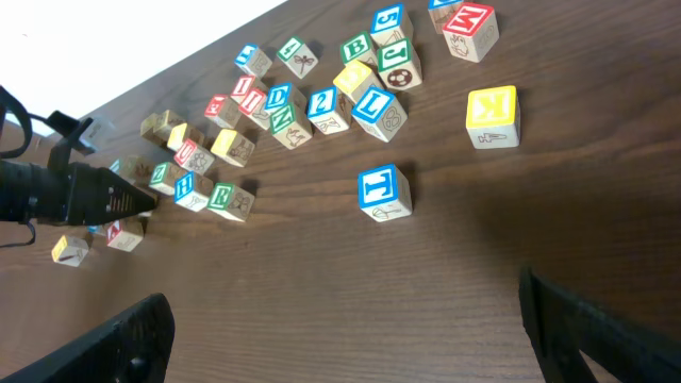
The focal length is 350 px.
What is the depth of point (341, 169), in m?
0.315
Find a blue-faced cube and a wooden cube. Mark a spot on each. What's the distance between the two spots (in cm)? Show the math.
Blue-faced cube: pixel (384, 192), depth ≈ 24.6 cm
Wooden cube: pixel (493, 116), depth ≈ 22.5 cm
Offset in the image plane ≈ 8.5 cm
Depth offset = 24.6 − 22.5 = 2.1 cm
Total distance = √(offset in the image plane² + depth offset²) = √(8.5² + 2.1²) = 8.8 cm
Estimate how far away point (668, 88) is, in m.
0.207
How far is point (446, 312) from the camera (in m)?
0.221
